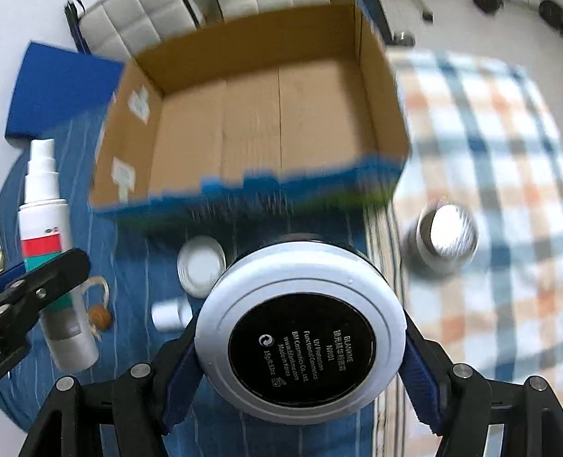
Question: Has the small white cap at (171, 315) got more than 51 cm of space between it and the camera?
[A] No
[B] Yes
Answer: A

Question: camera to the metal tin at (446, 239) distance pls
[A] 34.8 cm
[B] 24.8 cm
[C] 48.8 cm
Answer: B

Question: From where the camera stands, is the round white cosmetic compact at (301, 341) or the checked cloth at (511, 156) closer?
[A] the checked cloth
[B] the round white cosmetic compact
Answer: B

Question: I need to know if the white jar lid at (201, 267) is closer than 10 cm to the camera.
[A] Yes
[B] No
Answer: B

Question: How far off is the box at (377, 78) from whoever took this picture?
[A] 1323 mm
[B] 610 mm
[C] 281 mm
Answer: C

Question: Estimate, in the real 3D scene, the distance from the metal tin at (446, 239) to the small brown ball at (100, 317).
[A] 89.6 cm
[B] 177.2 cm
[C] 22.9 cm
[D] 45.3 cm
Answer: D

